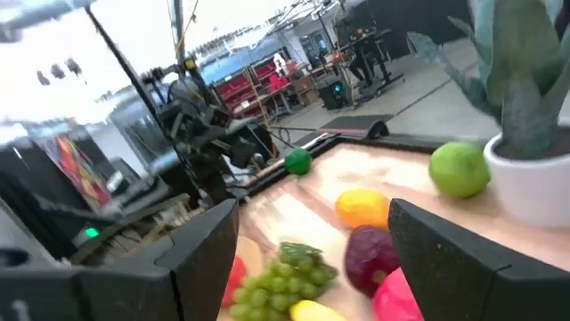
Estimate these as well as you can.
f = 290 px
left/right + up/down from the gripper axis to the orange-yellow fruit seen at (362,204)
right 9.0 cm, down 13.4 cm

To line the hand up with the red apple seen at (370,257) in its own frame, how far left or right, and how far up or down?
right 7.0 cm, down 12.9 cm

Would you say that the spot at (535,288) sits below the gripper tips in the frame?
yes

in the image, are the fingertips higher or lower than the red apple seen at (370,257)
higher

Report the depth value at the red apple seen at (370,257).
28.1 cm

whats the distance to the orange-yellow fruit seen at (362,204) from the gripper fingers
29.8 cm

